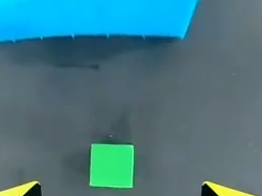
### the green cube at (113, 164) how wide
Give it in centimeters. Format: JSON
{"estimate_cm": 3.0}

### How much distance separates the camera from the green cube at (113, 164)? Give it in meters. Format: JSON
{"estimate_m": 0.143}

